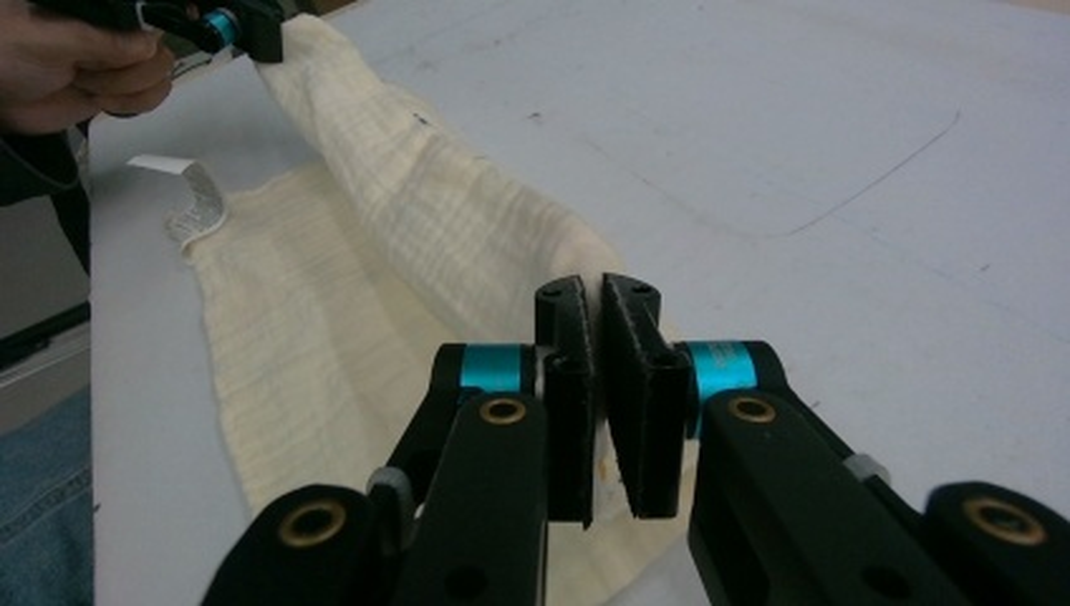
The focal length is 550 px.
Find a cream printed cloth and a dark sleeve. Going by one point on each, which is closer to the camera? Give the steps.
Cream printed cloth: at (314, 334), depth ≈ 23.7 cm
Dark sleeve: at (39, 170), depth ≈ 32.5 cm
Compare the depths: 23.7 < 32.5
Closer to the camera: cream printed cloth
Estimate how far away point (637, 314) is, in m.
0.094
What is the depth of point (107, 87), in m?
0.295
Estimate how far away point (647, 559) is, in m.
0.153
